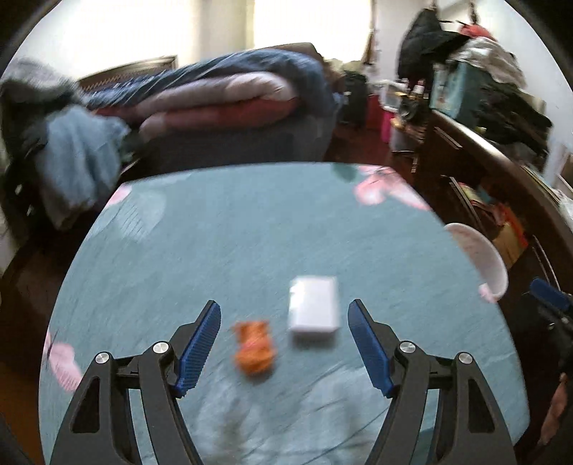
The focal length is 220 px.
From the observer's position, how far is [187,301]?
189 mm

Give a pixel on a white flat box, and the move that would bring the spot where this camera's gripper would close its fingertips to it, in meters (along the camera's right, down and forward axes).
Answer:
(314, 308), offset (0.025, 0.015, 0.038)

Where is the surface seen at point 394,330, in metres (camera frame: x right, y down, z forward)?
(0.101, 0.077, 0.170)

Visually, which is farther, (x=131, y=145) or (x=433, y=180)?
(x=433, y=180)

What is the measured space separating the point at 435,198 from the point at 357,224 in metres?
1.012

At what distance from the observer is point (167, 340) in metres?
0.160

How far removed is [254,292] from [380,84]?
2747 millimetres

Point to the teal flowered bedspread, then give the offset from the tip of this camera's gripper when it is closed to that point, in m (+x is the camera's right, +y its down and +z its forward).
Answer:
[233,243], offset (-0.056, -0.037, 0.113)

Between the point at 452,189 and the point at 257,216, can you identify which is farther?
the point at 452,189

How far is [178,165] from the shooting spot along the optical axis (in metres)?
0.656

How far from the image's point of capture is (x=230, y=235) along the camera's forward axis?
0.252 meters

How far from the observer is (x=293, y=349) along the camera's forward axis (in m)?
0.162

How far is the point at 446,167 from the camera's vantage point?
82.7 cm

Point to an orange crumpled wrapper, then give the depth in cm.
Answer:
(255, 350), 14.4 cm

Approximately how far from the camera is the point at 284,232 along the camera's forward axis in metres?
0.256

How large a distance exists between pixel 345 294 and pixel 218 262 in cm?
13.2

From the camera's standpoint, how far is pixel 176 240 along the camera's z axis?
0.245 m

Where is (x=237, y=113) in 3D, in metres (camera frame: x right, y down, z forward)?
(-0.120, -0.353, 0.502)

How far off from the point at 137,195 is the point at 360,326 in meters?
0.391

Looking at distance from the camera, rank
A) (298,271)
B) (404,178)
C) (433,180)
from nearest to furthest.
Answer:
(298,271), (433,180), (404,178)
